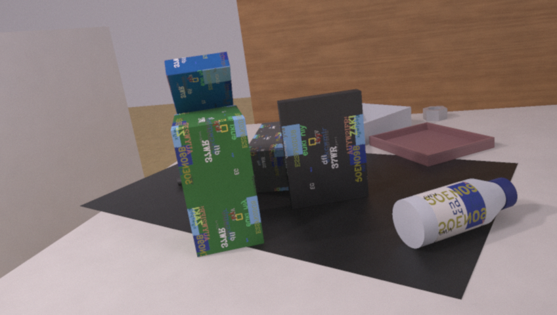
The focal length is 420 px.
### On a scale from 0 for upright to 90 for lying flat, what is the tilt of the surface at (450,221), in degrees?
8

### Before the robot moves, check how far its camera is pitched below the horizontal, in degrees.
17

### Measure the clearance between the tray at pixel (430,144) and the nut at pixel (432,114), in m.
0.070

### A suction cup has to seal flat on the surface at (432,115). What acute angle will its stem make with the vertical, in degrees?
90

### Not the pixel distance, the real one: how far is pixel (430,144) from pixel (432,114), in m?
0.161

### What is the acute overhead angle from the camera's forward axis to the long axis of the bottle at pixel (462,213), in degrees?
71

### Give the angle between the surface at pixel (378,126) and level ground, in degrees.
90

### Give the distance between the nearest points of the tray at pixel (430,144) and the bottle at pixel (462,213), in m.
0.144

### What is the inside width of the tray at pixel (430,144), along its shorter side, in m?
0.111

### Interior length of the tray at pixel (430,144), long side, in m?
0.135

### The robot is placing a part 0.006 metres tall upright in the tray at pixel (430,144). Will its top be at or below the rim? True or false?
True.

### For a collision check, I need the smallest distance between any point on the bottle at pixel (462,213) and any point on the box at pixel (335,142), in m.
0.094

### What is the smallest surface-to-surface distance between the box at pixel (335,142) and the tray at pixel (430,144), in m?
0.116

